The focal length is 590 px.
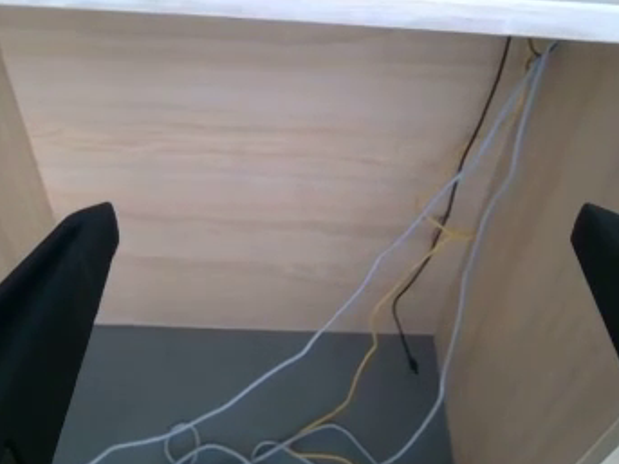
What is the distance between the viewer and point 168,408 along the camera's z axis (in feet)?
3.780

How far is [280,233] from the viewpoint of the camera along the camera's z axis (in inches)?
42.83

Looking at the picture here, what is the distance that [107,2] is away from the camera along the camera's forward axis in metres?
0.267

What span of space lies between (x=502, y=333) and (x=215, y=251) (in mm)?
514

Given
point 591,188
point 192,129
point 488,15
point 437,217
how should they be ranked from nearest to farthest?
point 488,15, point 591,188, point 192,129, point 437,217

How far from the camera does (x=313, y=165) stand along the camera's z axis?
3.214 feet

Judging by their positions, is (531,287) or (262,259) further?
(262,259)

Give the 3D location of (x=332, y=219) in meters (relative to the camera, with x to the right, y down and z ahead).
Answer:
(0.042, -0.020, 1.061)

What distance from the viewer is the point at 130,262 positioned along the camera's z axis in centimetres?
114.2

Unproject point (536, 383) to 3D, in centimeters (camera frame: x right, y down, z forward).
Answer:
(30.3, 20.3, 81.5)

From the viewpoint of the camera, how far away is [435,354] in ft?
4.114

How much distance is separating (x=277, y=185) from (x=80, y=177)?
0.319 metres

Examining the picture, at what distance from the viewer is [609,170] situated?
673 mm

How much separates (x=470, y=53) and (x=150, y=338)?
0.820 metres

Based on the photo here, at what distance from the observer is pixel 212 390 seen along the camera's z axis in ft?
3.873

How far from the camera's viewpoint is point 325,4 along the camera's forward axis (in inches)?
10.52

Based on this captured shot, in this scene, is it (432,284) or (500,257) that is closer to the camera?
(500,257)

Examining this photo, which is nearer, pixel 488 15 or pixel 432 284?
pixel 488 15

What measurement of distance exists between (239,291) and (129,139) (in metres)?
0.386

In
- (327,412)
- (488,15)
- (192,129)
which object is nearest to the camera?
(488,15)

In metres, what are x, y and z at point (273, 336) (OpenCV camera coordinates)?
(-0.073, 0.219, 1.266)

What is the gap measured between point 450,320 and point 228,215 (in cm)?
46.7

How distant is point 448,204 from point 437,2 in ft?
2.549
